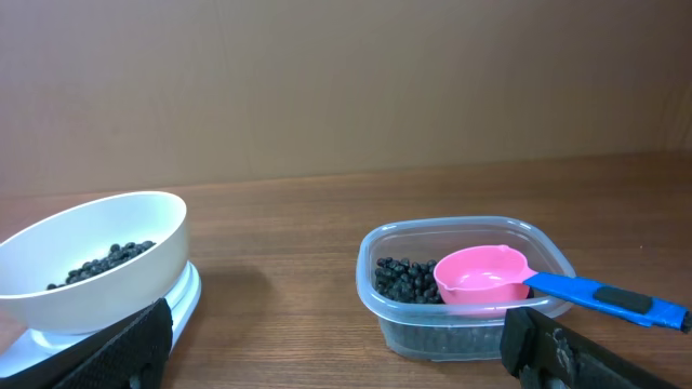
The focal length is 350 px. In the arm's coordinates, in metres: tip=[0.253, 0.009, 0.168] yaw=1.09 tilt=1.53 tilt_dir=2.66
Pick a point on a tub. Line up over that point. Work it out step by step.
Tub: pixel (443, 341)
Going straight down, the gripper lands: below the image
Error right in the image ≈ 0.060 m
Error up in the image ≈ 0.112 m
Image right, in the arm's axes = (cos(yaw), sin(yaw)) = (cos(1.09), sin(1.09)) = (0.462, 0.887)
Image up, in the arm's axes = (-sin(yaw), cos(yaw)) = (-0.887, 0.462)
Move = error right × image right + error up × image up = 0.060 × (0.462, 0.887) + 0.112 × (-0.887, 0.462) = (-0.072, 0.105) m
New position = tip + move = (0.253, 0.009) + (-0.072, 0.105) = (0.181, 0.114) m
Distance to move = √((-0.072)² + 0.105²) = 0.127 m
Lined up before the move (within 0.02 m)? 0.127 ≥ 0.02, so no
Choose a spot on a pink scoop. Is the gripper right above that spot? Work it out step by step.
Pink scoop: pixel (483, 273)
Going straight down, the gripper lands: below the image
Error right in the image ≈ 0.105 m
Error up in the image ≈ 0.163 m
Image right, in the arm's axes = (cos(yaw), sin(yaw)) = (cos(1.09), sin(1.09)) = (0.462, 0.887)
Image up, in the arm's axes = (-sin(yaw), cos(yaw)) = (-0.887, 0.462)
Move = error right × image right + error up × image up = 0.105 × (0.462, 0.887) + 0.163 × (-0.887, 0.462) = (-0.096, 0.168) m
New position = tip + move = (0.253, 0.009) + (-0.096, 0.168) = (0.157, 0.177) m
Distance to move = √((-0.096)² + 0.168²) = 0.193 m
Lined up (within 0.02 m)? 0.193 ≥ 0.02, so no
